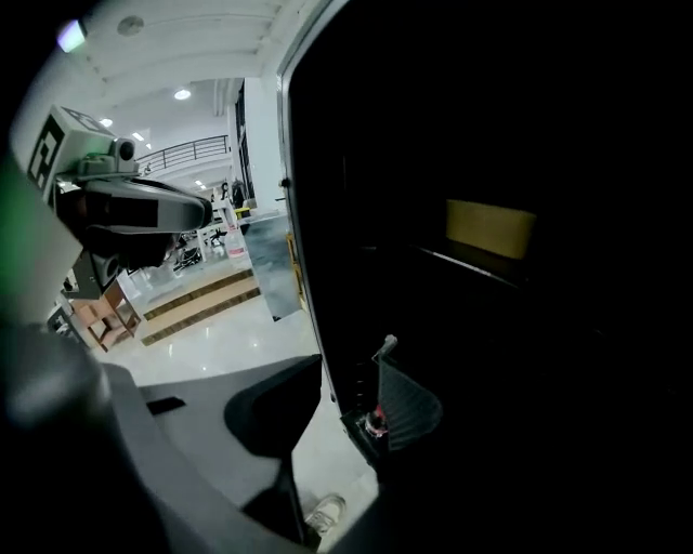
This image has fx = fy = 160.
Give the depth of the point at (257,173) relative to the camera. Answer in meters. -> 2.19 meters
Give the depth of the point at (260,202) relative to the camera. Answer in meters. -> 2.56 meters
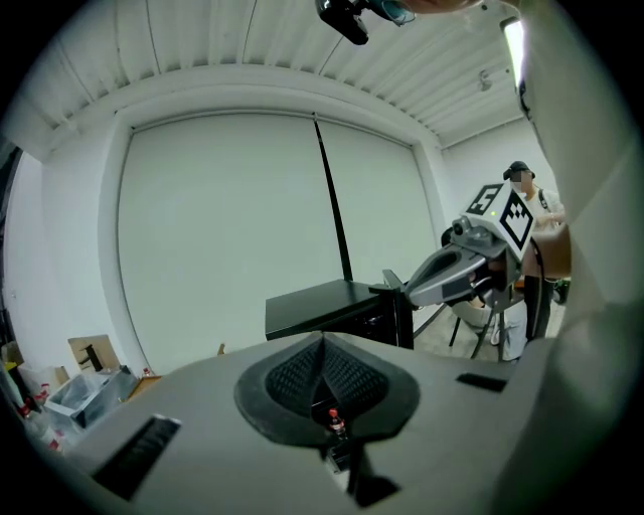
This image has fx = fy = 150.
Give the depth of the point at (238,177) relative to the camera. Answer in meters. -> 0.99 meters
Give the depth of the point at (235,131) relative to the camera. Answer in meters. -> 0.97 meters
